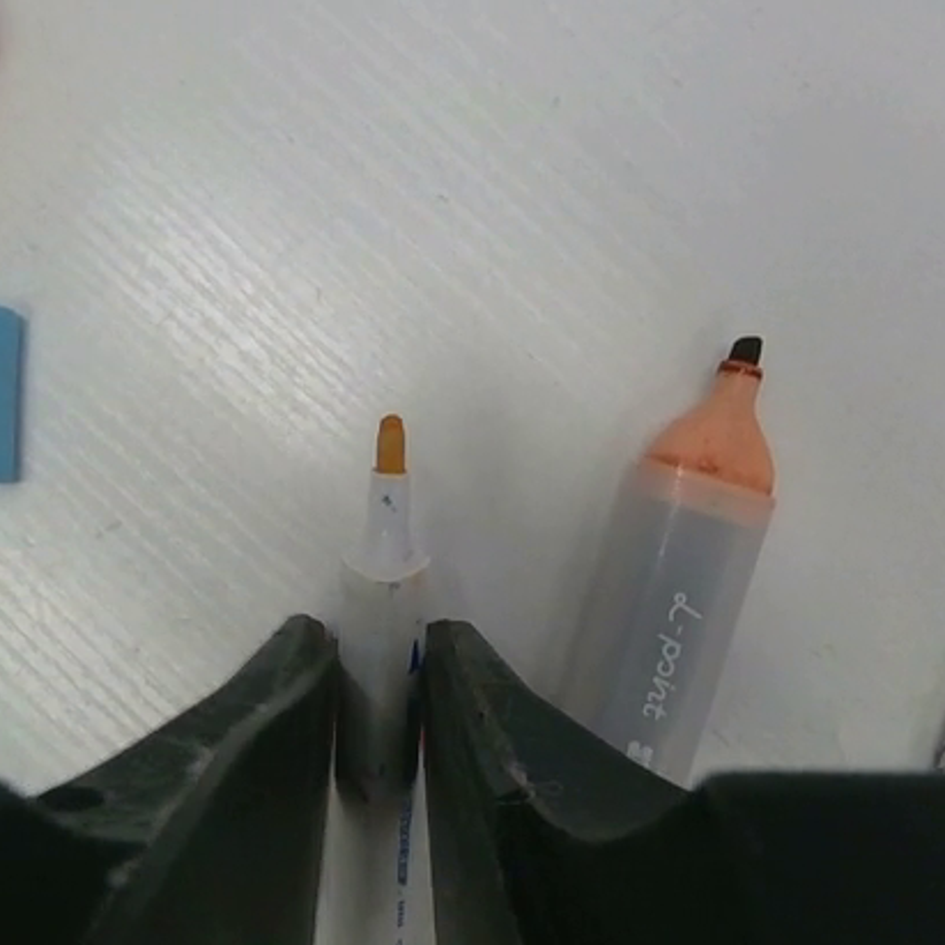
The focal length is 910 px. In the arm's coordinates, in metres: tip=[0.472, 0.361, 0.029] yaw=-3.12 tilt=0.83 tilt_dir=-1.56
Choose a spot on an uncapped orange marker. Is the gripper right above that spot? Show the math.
Uncapped orange marker: at (690, 575)
Where the gripper would land: (376, 634)
Offset right in the image ≈ 0.051 m
Offset up in the image ≈ 0.011 m
Image right, in the arm's axes = (cos(yaw), sin(yaw)) = (cos(-3.12), sin(-3.12)) = (-1.000, -0.022)
Image up, in the arm's axes = (-sin(yaw), cos(yaw)) = (0.022, -1.000)
Move = offset right × image right + offset up × image up = 0.051 × (-1.000, -0.022) + 0.011 × (0.022, -1.000) = (-0.051, -0.012) m
Goal = tip + move = (0.472, 0.361) + (-0.051, -0.012) = (0.421, 0.349) m
Distance to move = √((-0.051)² + (-0.012)²) = 0.052 m
Lined up (within 0.02 m)? 0.052 ≥ 0.02, so no
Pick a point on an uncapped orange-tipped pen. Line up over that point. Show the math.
Uncapped orange-tipped pen: at (387, 555)
Where the gripper would land: (376, 634)
Offset right in the image ≈ 0.001 m
Offset up in the image ≈ 0.015 m
Image right, in the arm's axes = (cos(yaw), sin(yaw)) = (cos(-3.12), sin(-3.12)) = (-1.000, -0.022)
Image up, in the arm's axes = (-sin(yaw), cos(yaw)) = (0.022, -1.000)
Move = offset right × image right + offset up × image up = 0.001 × (-1.000, -0.022) + 0.015 × (0.022, -1.000) = (-0.001, -0.015) m
Goal = tip + move = (0.472, 0.361) + (-0.001, -0.015) = (0.471, 0.346) m
Distance to move = √((-0.001)² + (-0.015)²) = 0.015 m
Lined up already (within 0.02 m)? 0.015 < 0.02, so yes
